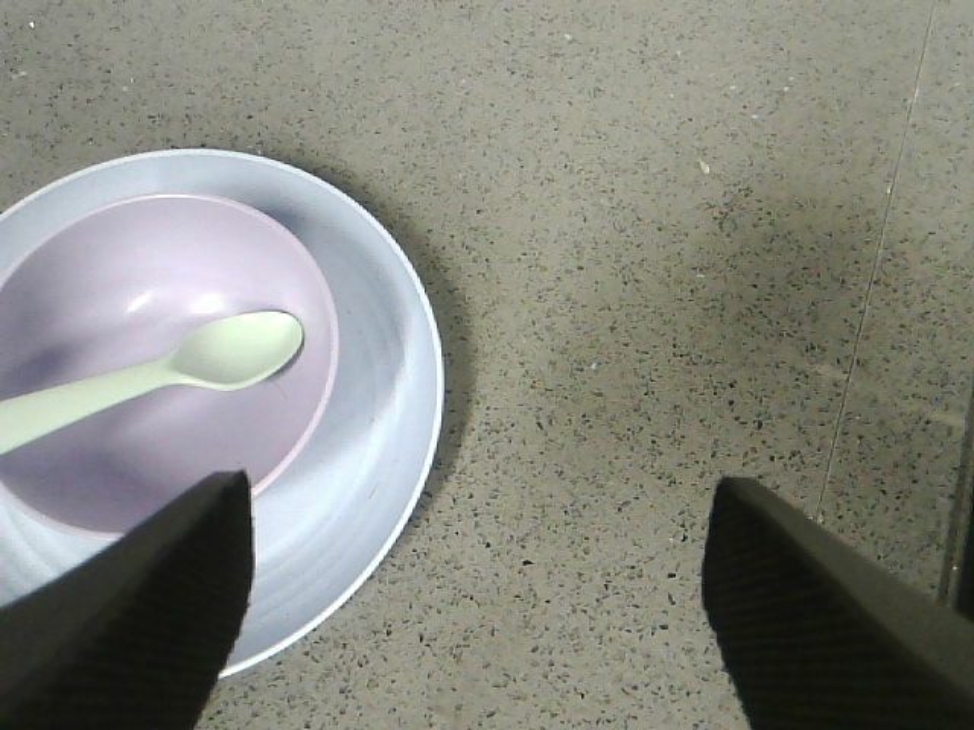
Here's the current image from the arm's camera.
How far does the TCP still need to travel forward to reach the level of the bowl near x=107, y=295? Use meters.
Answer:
0.22 m
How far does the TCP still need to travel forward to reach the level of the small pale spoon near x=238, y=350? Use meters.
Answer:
0.20 m
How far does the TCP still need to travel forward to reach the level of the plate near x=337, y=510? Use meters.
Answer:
0.17 m
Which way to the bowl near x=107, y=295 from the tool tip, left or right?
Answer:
left
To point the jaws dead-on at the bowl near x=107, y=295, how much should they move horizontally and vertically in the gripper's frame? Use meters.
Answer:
left: 0.16 m and down: 0.03 m
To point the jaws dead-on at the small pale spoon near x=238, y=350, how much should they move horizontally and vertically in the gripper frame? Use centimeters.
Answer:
left: 10 cm and down: 5 cm
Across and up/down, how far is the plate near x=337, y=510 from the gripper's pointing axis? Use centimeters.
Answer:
left: 6 cm and down: 11 cm
